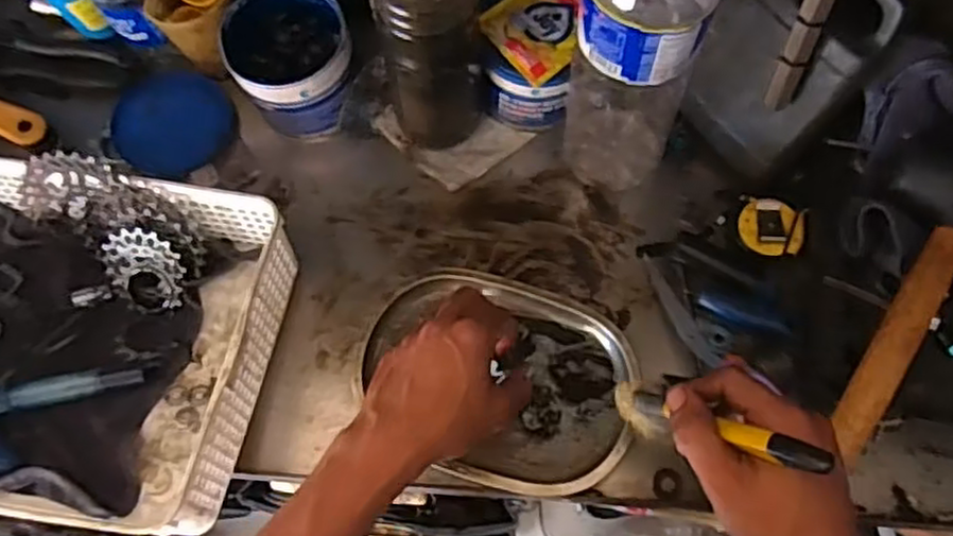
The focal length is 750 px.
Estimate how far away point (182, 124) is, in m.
0.669
